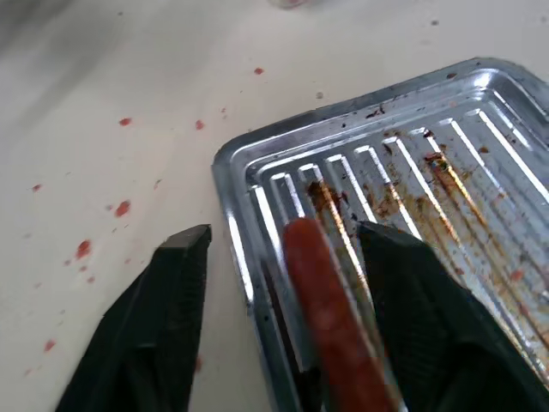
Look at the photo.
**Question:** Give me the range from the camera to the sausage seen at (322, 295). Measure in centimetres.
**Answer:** Approx. 11.2 centimetres

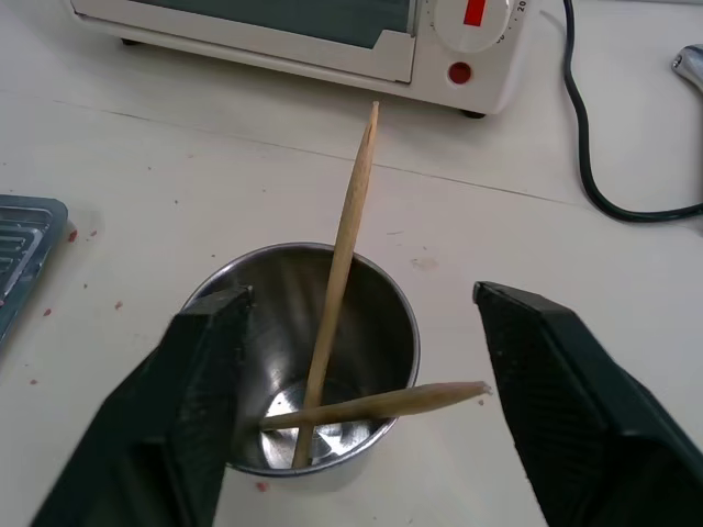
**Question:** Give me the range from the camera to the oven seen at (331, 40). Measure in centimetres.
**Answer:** Approx. 29.2 centimetres

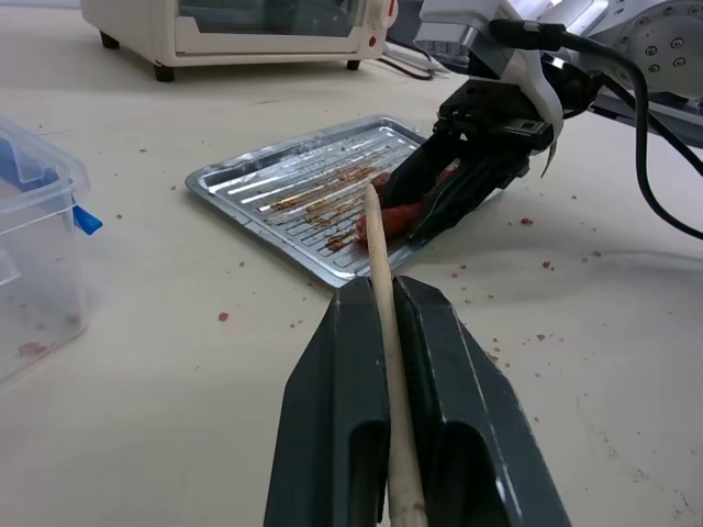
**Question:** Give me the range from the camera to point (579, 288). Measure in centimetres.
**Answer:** Approx. 26.0 centimetres

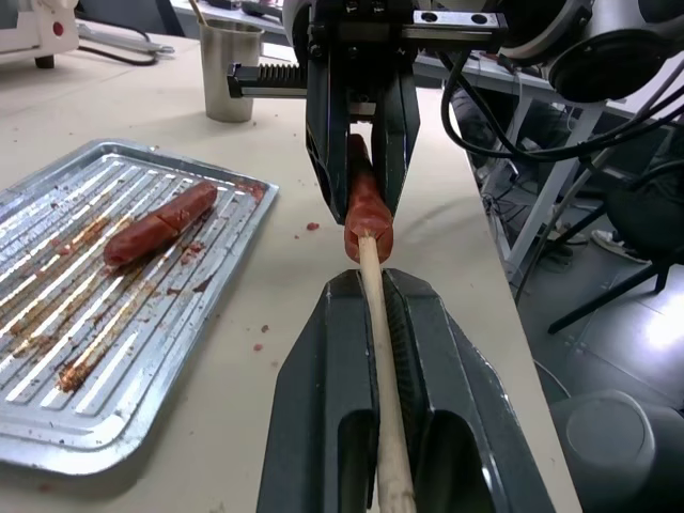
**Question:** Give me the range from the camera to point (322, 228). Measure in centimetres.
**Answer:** Approx. 28.9 centimetres

